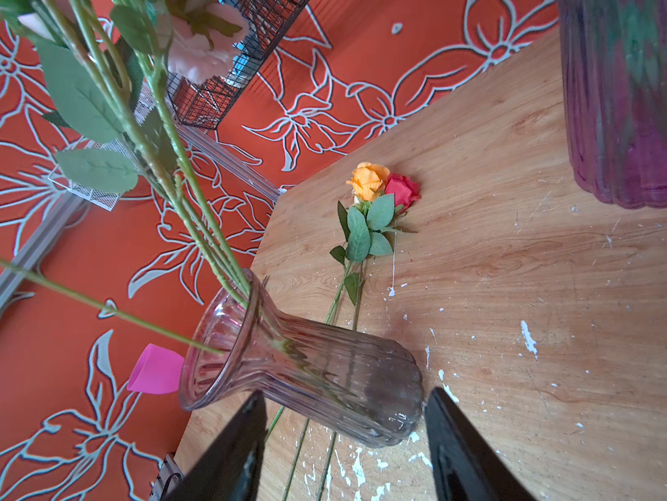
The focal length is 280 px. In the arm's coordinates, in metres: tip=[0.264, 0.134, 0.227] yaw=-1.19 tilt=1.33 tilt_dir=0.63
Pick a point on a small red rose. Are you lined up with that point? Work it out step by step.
Small red rose: at (400, 185)
Spot straight below the gripper: (550, 465)
Gap right in the picture: about -0.046 m
Gap up in the picture: about 0.317 m
Picture right, in the arm's axes = (cos(yaw), sin(yaw)) = (cos(-1.19), sin(-1.19)) = (0.372, -0.928)
Picture up, in the arm's axes = (-sin(yaw), cos(yaw)) = (0.928, 0.372)
Move = gap right * picture right + gap up * picture up = -0.046 * (0.372, -0.928) + 0.317 * (0.928, 0.372) = (0.277, 0.161) m
Target = tip + move = (0.264, 0.134) + (0.277, 0.161) = (0.541, 0.295) m
Length of the move = sqrt(0.277^2 + 0.161^2) = 0.320 m
Lined up (within 0.02 m)? 0.320 >= 0.02, so no
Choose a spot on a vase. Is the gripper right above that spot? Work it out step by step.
Vase: at (339, 374)
Spot straight below the gripper: (550, 465)
Gap right in the picture: about -0.104 m
Gap up in the picture: about 0.058 m
Picture right, in the arm's axes = (cos(yaw), sin(yaw)) = (cos(-1.19), sin(-1.19)) = (0.372, -0.928)
Picture up, in the arm's axes = (-sin(yaw), cos(yaw)) = (0.928, 0.372)
Move = gap right * picture right + gap up * picture up = -0.104 * (0.372, -0.928) + 0.058 * (0.928, 0.372) = (0.015, 0.118) m
Target = tip + move = (0.264, 0.134) + (0.015, 0.118) = (0.279, 0.252) m
Length of the move = sqrt(0.015^2 + 0.118^2) = 0.119 m
Lined up (within 0.02 m)? 0.119 >= 0.02, so no
